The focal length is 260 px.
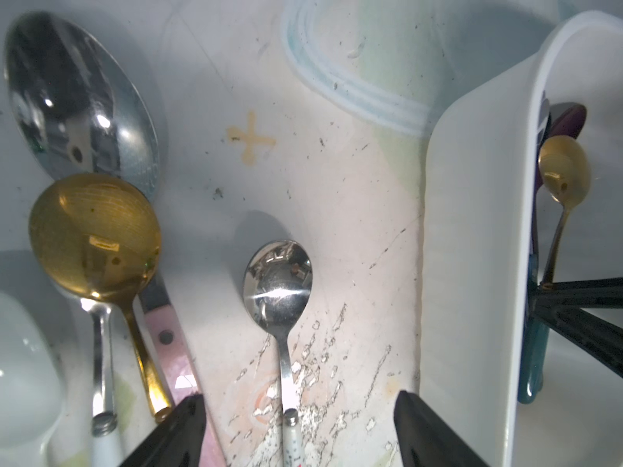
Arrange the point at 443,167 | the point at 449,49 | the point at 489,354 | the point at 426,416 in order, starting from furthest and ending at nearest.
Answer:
1. the point at 449,49
2. the point at 443,167
3. the point at 489,354
4. the point at 426,416

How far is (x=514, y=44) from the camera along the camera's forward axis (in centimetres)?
19.7

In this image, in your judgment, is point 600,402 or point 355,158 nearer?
point 355,158

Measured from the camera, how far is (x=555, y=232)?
188 millimetres

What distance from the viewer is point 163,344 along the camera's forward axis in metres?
0.11

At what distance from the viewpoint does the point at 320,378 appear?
6.06 inches

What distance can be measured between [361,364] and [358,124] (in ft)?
0.45

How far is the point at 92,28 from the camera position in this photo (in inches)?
4.02

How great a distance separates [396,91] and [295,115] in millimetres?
67

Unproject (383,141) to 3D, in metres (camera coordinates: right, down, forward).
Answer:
(0.042, -0.050, 0.159)

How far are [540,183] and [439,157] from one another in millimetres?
94

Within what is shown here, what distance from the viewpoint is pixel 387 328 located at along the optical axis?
6.74 inches

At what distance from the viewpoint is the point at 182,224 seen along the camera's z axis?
119 millimetres

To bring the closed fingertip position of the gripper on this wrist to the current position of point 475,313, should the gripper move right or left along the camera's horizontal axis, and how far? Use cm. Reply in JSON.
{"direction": "right", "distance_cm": 8.5}

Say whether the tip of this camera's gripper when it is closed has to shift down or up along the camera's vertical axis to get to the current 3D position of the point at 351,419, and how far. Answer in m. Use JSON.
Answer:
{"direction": "down", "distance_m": 0.058}

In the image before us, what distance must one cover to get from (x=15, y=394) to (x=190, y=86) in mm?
132

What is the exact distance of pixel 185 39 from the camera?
0.378ft

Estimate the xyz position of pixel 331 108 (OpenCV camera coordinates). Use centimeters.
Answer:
(1.0, -6.3, 14.5)

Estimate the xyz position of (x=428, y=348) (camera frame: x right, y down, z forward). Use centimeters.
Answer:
(7.4, 6.9, 16.8)

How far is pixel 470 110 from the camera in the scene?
0.457ft

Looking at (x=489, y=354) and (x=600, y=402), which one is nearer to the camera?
(x=489, y=354)

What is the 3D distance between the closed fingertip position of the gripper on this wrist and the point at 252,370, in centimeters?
5.4

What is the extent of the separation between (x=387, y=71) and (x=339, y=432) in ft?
0.68

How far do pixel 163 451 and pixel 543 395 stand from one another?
288 mm

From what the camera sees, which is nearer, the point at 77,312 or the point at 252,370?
the point at 77,312

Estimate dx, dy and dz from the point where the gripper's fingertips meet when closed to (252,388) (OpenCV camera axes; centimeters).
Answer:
(-2.8, 2.4, 4.4)

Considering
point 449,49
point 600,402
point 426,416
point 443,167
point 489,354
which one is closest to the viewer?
point 426,416
